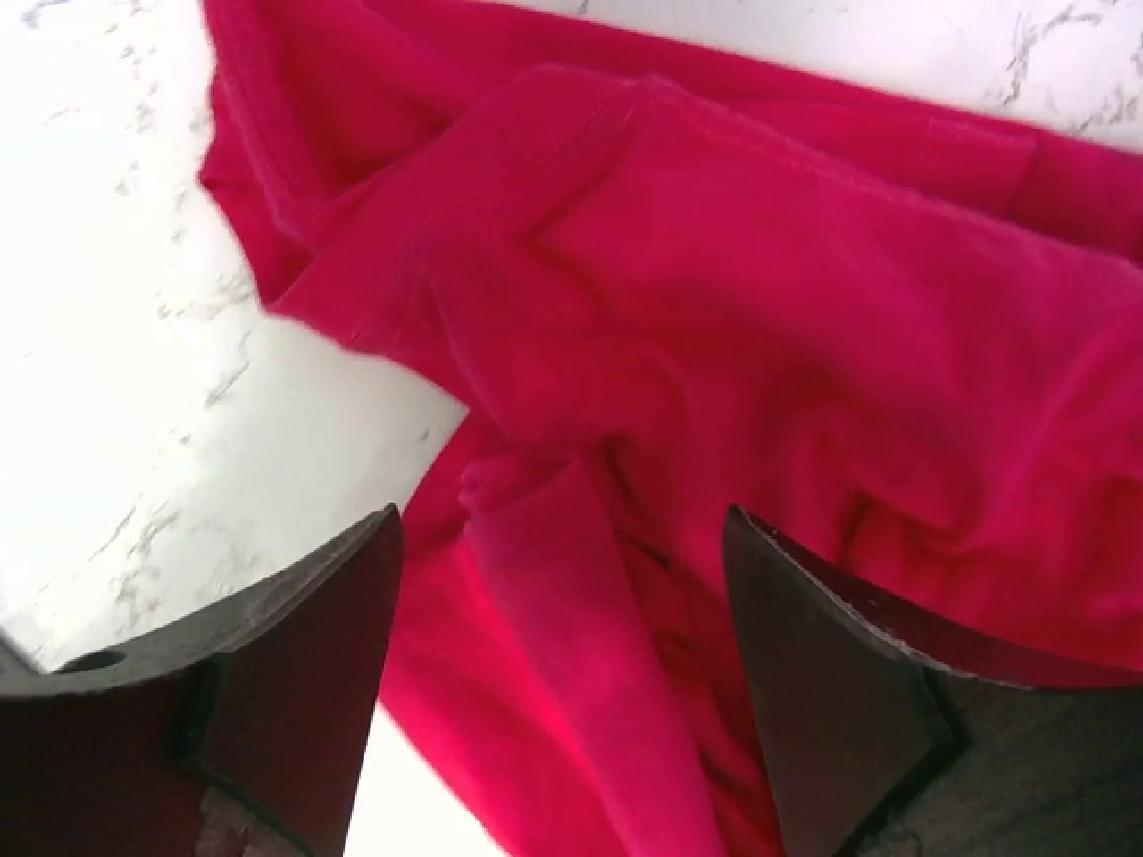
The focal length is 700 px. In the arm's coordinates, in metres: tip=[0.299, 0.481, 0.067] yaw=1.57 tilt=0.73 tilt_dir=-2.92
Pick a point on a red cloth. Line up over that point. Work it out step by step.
Red cloth: pixel (708, 281)
Spot straight below the gripper: (571, 509)
Offset right in the image ≈ 0.030 m
Offset up in the image ≈ 0.051 m
Image right, in the arm's axes = (cos(yaw), sin(yaw)) = (cos(1.57), sin(1.57)) = (0.001, 1.000)
Image up, in the arm's axes = (-sin(yaw), cos(yaw)) = (-1.000, 0.001)
Move = offset right × image right + offset up × image up = 0.030 × (0.001, 1.000) + 0.051 × (-1.000, 0.001) = (-0.051, 0.030) m
Target = tip + move = (0.299, 0.481) + (-0.051, 0.030) = (0.248, 0.511) m
Length of the move = √((-0.051)² + 0.030²) = 0.059 m
Already lined up (within 0.02 m)? 0.059 ≥ 0.02, so no
